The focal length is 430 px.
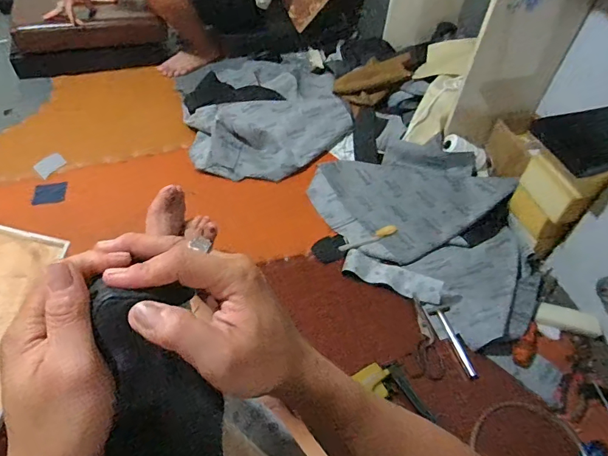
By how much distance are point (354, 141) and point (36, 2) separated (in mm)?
1228

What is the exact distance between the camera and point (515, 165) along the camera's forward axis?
1.365m

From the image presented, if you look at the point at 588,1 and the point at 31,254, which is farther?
the point at 588,1

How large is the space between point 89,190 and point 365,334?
2.575ft

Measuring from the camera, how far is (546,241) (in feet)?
3.573

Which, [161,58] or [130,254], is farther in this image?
[161,58]

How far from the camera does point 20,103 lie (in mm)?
1412

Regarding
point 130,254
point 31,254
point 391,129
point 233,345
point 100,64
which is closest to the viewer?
point 233,345

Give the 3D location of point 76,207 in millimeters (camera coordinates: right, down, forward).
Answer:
(-561, -50, 1070)

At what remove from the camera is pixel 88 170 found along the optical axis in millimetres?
1183

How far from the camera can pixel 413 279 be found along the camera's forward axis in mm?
1100

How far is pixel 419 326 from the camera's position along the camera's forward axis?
1019 mm

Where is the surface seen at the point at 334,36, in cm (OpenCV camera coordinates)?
(11.7, -74.8, 169.5)

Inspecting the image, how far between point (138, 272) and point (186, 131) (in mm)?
1197

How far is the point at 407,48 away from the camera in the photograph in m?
1.610

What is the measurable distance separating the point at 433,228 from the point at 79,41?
135.3cm

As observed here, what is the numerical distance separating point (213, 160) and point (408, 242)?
0.602 metres

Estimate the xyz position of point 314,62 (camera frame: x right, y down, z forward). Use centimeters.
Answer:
(3.9, -64.8, 170.2)

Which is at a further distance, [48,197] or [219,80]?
[219,80]

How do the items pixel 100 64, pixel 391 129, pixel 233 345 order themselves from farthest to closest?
pixel 100 64 > pixel 391 129 > pixel 233 345

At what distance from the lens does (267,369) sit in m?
0.283

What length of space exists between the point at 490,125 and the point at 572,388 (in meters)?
0.779

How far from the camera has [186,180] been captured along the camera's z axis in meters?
1.247
